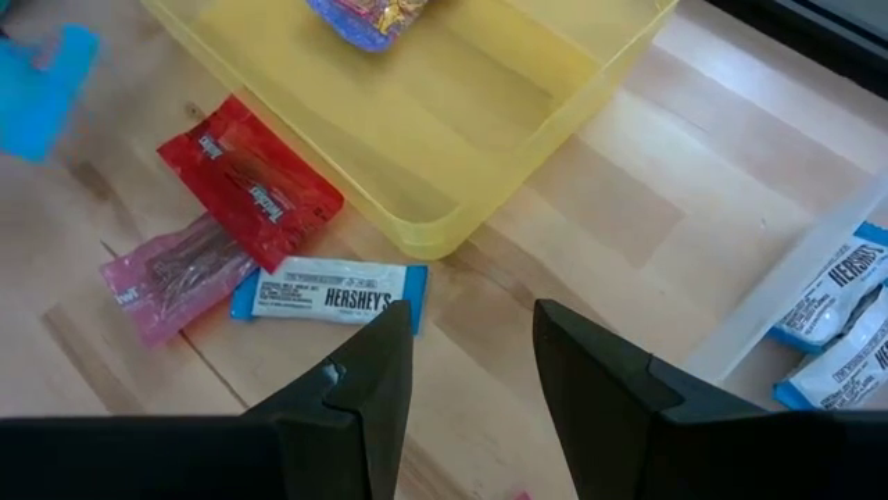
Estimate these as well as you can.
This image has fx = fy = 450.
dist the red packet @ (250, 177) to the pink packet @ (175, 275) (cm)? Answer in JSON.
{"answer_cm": 6.1}
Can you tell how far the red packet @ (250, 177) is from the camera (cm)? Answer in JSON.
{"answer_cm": 23.5}
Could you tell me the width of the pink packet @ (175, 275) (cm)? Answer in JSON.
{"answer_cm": 5.9}
